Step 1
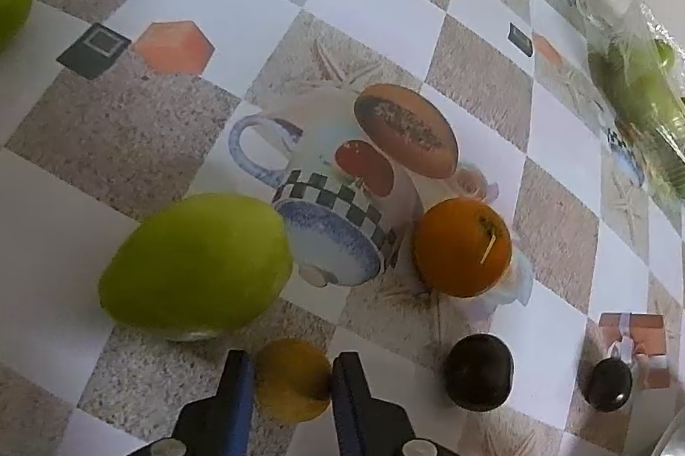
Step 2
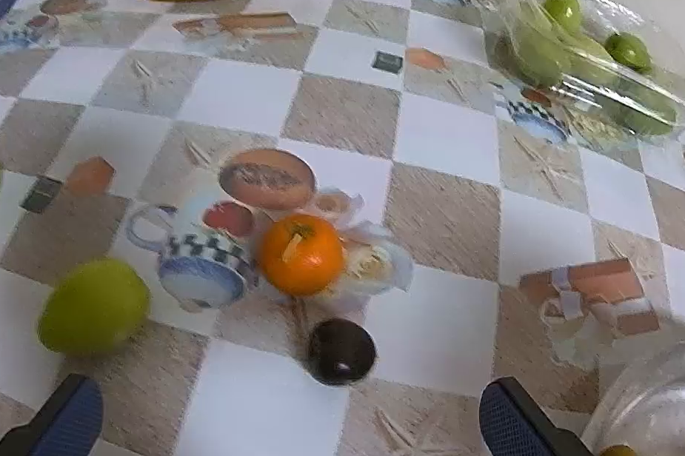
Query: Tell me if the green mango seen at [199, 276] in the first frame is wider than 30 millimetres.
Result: Yes
